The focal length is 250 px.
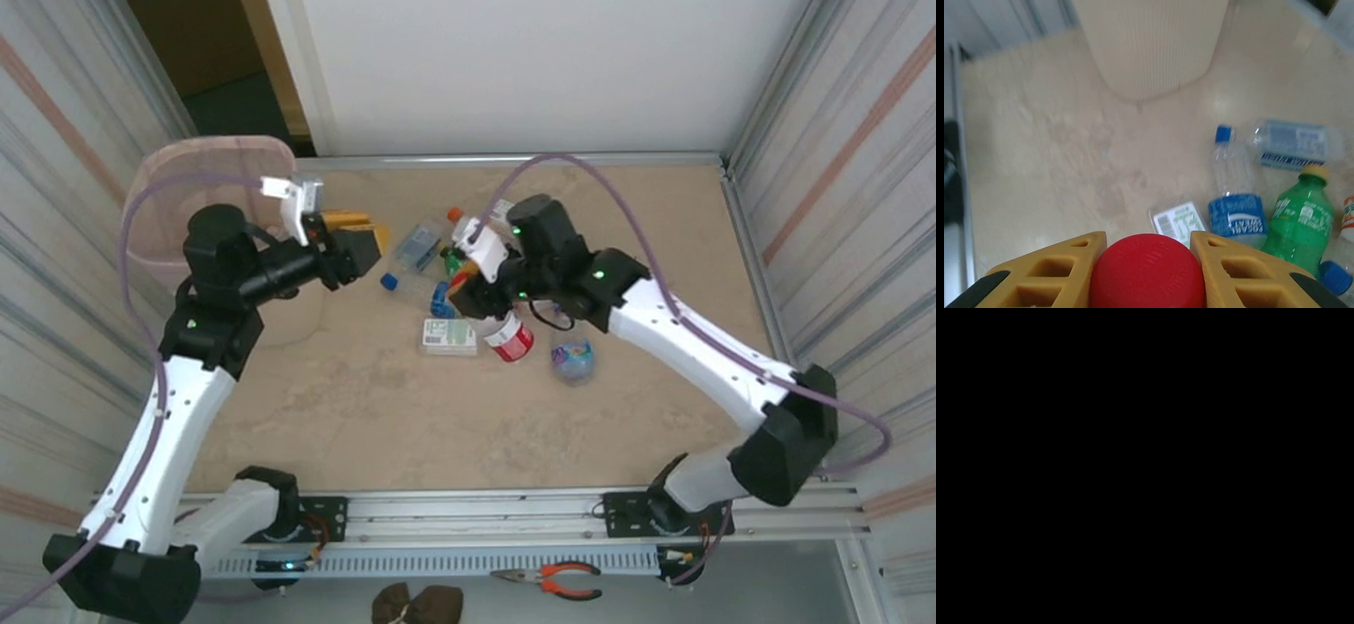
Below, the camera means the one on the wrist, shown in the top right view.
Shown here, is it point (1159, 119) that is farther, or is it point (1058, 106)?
point (1058, 106)

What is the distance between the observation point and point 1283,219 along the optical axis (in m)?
0.287

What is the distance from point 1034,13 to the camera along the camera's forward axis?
0.567 m

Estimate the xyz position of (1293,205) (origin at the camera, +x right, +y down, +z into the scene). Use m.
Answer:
(0.169, 0.061, 0.289)

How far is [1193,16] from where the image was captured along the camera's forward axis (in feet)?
1.064

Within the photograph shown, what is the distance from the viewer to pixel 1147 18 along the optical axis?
11.75 inches

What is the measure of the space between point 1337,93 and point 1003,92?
1.981ft

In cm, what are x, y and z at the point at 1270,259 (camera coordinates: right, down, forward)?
(3.4, 3.0, 6.9)

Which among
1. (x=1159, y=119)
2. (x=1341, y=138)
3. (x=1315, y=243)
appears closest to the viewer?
(x=1315, y=243)

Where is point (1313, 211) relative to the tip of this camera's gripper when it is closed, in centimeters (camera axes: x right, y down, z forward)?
(18.6, 3.2, 18.6)

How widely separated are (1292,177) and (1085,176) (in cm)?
30.4

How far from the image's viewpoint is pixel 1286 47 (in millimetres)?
487

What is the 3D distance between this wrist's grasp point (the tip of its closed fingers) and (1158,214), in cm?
21.9

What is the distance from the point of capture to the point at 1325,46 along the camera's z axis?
19.02 inches

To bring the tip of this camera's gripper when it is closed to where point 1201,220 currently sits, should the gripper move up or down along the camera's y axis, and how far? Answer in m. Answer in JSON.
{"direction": "down", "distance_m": 0.048}

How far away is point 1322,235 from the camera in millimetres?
273

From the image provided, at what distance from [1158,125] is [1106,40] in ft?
0.508

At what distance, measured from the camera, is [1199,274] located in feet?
0.225

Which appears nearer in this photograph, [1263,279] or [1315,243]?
[1263,279]

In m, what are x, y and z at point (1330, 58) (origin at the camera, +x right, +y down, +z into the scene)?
(0.342, -0.176, 0.467)

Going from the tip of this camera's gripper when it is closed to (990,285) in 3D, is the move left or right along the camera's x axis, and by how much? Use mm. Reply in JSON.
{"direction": "left", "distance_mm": 37}

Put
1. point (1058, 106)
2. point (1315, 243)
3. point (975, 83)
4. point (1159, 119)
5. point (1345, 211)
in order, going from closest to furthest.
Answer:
point (1315, 243) → point (1345, 211) → point (1159, 119) → point (1058, 106) → point (975, 83)

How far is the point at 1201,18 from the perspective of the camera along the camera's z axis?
33.7 cm

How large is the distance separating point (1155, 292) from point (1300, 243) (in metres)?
0.274

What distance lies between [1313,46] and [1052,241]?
575 mm

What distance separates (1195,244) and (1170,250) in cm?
1.4

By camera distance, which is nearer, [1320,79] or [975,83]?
[1320,79]
